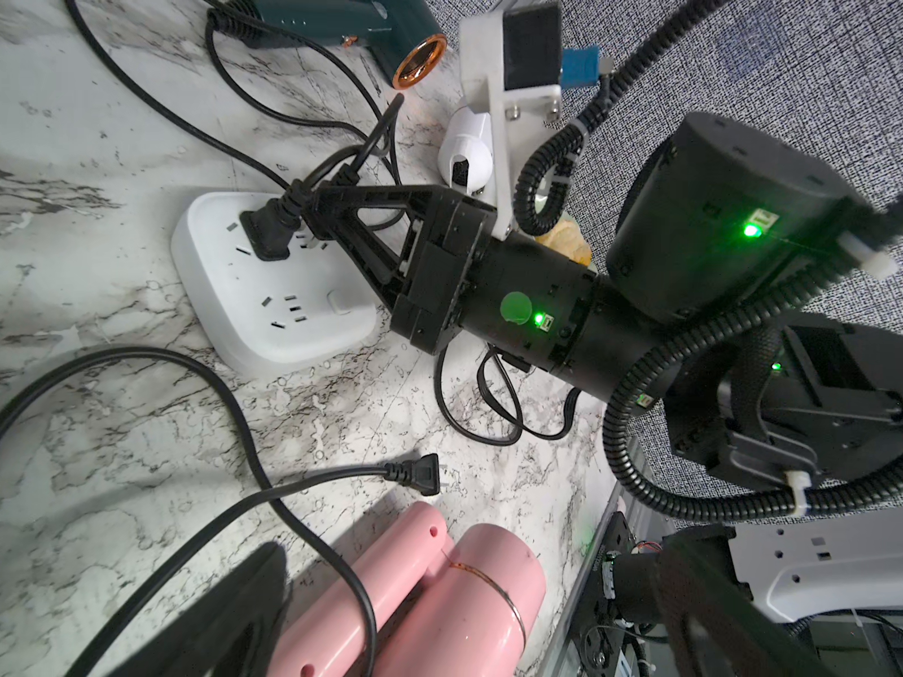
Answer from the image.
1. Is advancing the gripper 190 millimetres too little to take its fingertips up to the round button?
No.
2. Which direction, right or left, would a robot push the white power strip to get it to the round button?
right
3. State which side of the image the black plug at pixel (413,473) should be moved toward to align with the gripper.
right
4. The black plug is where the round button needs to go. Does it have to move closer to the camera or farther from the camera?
farther
